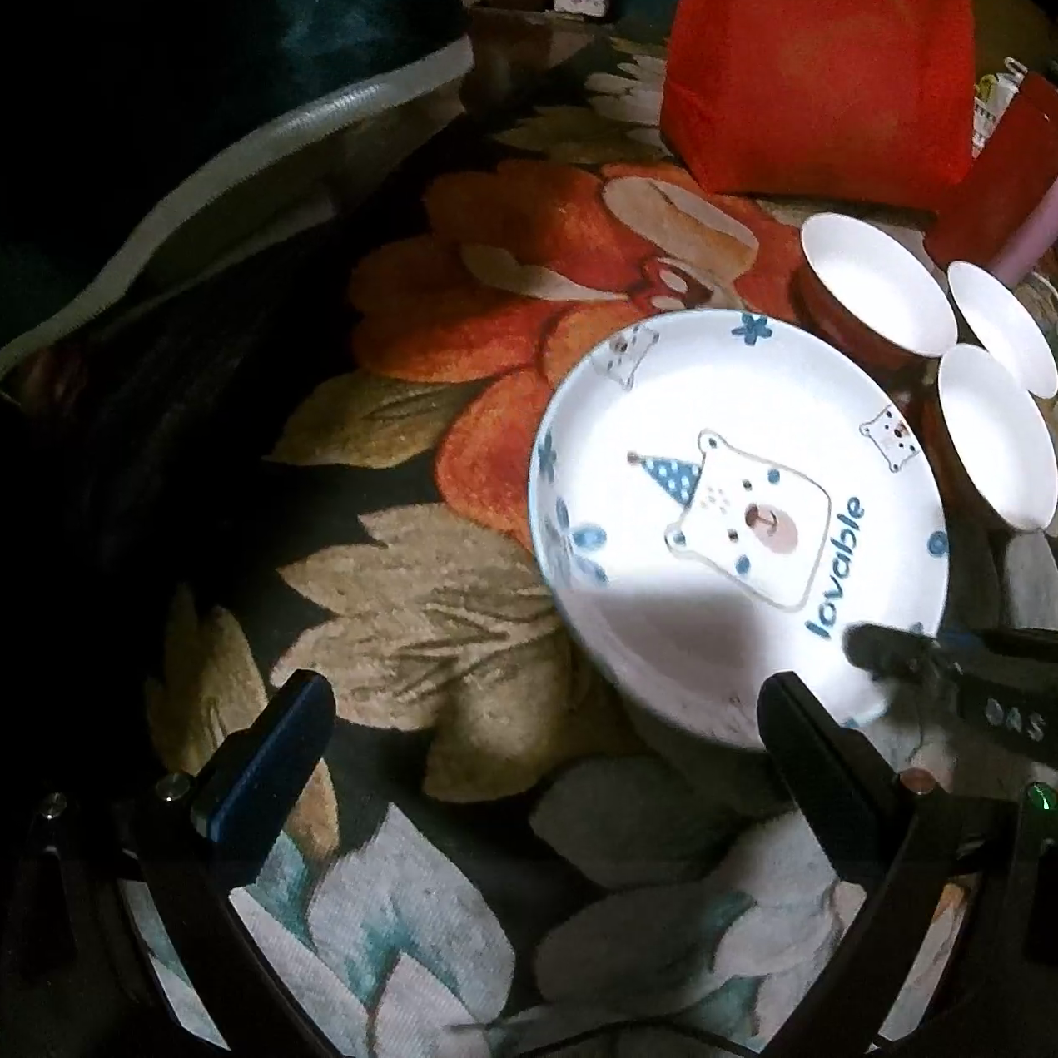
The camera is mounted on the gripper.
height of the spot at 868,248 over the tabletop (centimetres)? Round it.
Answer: about 4 cm
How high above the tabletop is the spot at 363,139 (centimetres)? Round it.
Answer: about 2 cm
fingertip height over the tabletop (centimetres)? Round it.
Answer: about 6 cm
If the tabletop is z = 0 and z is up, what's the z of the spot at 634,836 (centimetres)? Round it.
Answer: about 0 cm
